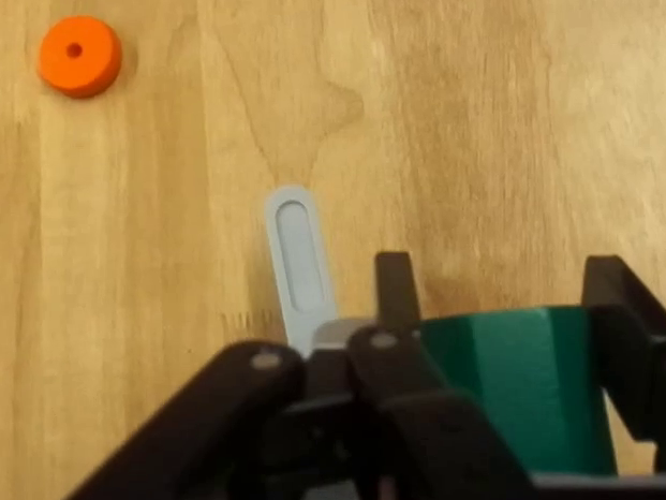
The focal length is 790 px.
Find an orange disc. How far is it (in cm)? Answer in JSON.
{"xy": [80, 55], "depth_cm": 35.7}
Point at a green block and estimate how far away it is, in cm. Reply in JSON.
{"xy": [523, 381], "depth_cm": 15.0}
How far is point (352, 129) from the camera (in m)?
0.338
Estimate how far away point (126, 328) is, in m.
0.331
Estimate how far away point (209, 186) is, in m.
0.340
